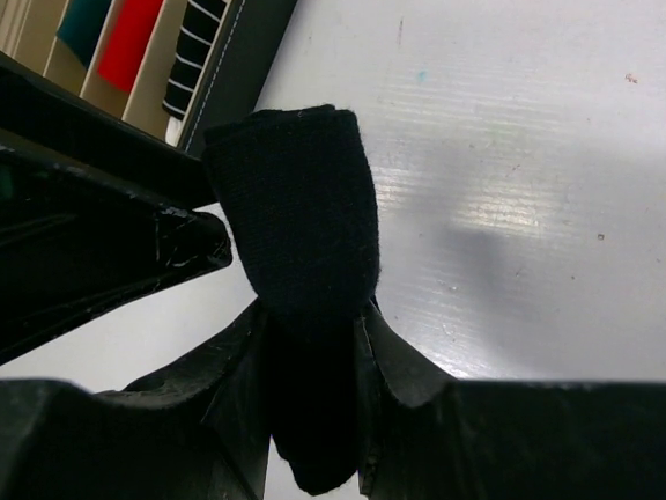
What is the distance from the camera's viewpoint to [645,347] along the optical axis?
0.203 m

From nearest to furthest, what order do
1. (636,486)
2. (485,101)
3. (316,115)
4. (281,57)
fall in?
(636,486) < (316,115) < (485,101) < (281,57)

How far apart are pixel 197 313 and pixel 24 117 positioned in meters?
0.224

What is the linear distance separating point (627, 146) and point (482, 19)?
10.2 centimetres

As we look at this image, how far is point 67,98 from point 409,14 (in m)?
0.210

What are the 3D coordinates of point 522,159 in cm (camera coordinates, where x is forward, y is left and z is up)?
(23.3, -9.7, 4.7)

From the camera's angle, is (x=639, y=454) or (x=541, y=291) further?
(x=541, y=291)

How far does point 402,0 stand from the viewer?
0.270m

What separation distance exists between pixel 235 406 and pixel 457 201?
0.194 metres

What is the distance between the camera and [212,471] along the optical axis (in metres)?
0.068

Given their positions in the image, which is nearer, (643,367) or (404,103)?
(643,367)

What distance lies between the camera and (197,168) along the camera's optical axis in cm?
14.4

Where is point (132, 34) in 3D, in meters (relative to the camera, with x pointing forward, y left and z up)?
(0.316, 0.142, 0.152)

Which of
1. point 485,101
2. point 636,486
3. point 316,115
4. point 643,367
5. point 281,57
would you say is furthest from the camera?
point 281,57

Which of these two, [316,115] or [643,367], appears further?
[643,367]

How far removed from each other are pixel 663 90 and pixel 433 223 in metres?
0.121

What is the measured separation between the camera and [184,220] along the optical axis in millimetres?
107

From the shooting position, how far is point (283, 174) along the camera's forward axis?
11.1 cm

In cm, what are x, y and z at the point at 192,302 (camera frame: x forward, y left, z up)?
(33.4, 10.3, -3.9)

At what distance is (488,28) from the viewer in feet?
0.805

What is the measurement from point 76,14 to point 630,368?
42.1 centimetres

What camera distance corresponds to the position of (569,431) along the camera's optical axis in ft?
0.106

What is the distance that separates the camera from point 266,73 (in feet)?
1.028
